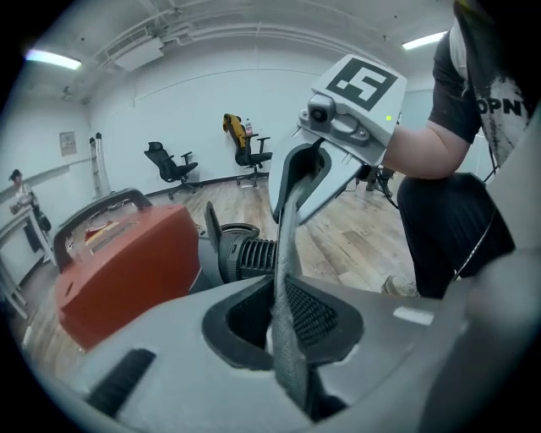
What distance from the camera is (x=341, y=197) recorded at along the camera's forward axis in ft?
4.210

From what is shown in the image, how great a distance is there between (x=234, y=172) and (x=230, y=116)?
3.425 feet

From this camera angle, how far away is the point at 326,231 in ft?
2.606

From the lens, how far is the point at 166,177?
5.770 ft

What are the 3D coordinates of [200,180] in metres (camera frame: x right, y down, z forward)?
(-1.511, -0.684, 2.366)

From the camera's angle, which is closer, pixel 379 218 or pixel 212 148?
pixel 379 218

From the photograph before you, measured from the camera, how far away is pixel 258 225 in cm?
91.6

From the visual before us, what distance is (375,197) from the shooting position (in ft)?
4.012

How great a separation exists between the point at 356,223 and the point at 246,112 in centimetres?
251.4

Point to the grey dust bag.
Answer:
(286,224)

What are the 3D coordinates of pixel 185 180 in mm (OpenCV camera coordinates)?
(-1703, -639, 2120)

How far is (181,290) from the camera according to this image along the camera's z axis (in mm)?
89

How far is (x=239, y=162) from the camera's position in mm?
1939

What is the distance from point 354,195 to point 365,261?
0.989 metres

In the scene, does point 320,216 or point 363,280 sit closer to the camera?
point 363,280

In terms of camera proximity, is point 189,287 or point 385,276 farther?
point 385,276

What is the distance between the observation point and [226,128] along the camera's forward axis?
1849 millimetres

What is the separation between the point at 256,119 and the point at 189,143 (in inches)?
53.20
